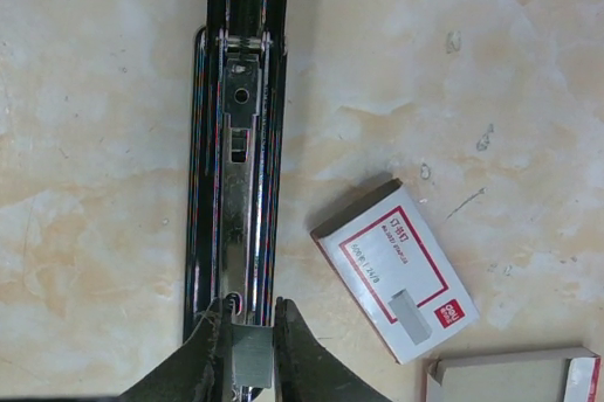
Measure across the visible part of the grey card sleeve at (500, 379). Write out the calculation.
Physical size ~ 7.6 cm
Opposite edges: (426, 379), (596, 381)
Size in pixels = sqrt((596 - 426)**2 + (381 - 379)**2) = 170 px
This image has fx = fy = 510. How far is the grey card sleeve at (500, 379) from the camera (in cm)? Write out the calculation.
Depth = focal length * physical size / size in pixels = 510 * 7.6 / 170 = 22.8 cm
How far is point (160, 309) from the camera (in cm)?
20.9
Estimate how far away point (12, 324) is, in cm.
20.8
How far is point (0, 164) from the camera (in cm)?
18.6
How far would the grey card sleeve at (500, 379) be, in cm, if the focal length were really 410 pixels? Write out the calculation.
Depth = focal length * physical size / size in pixels = 410 * 7.6 / 170 = 18.3 cm
